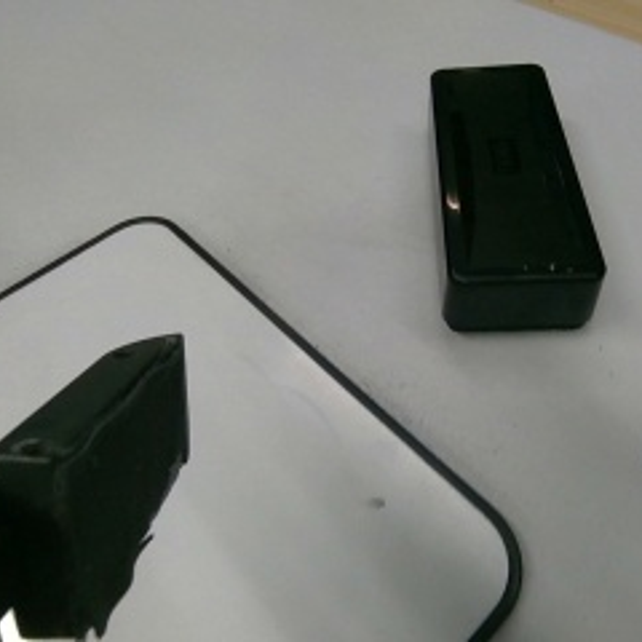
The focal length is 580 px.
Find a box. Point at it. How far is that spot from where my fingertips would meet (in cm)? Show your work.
Where the fingertips would meet: pixel (405, 365), depth ≈ 11.2 cm
Box: pixel (514, 196), depth ≈ 19.9 cm
Ahead = object depth − fingertip depth = 19.9 − 11.2 = 8.7 cm
Right of the fingertips ≈ 4.5 cm
Down from the fingertips ≈ -5.2 cm
Distance = √(ahead² + right² + down²) = √(8.7² + 4.5² + (-5.2)²) = 11.1 cm
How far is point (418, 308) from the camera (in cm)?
20.8
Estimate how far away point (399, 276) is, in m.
0.218
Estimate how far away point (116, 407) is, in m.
0.072
